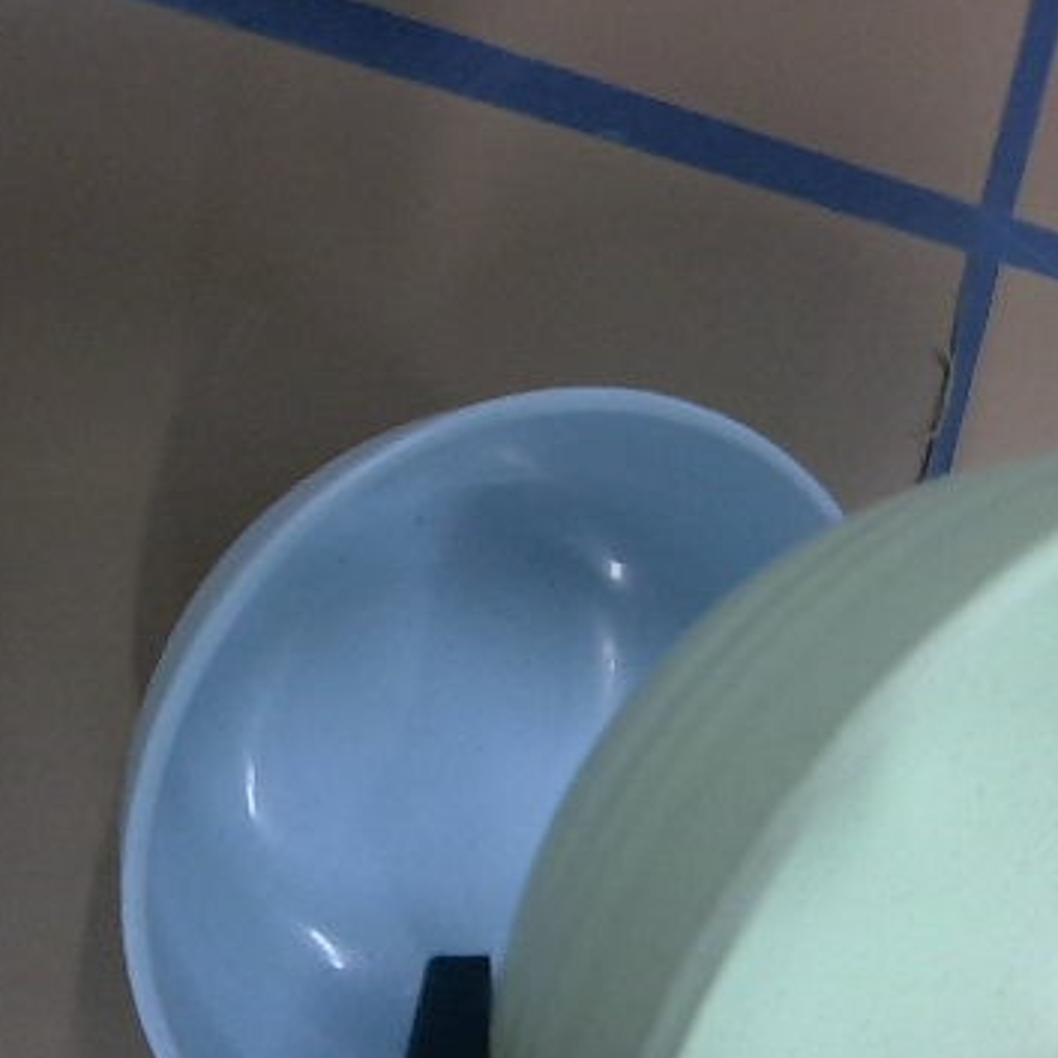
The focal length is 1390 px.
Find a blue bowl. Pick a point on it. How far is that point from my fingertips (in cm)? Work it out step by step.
Where the fingertips would meet: at (502, 1043), depth ≈ 16.0 cm
Blue bowl: at (391, 681), depth ≈ 24.8 cm
Ahead = object depth - fingertip depth = 24.8 - 16.0 = 8.8 cm
Right of the fingertips ≈ -1.3 cm
Down from the fingertips ≈ -3.3 cm
Total distance = √(ahead² + right² + down²) = √(8.8² + (-1.3)² + (-3.3)²) = 9.5 cm
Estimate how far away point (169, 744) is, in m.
0.181
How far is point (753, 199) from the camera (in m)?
0.270
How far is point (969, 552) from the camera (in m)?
0.113
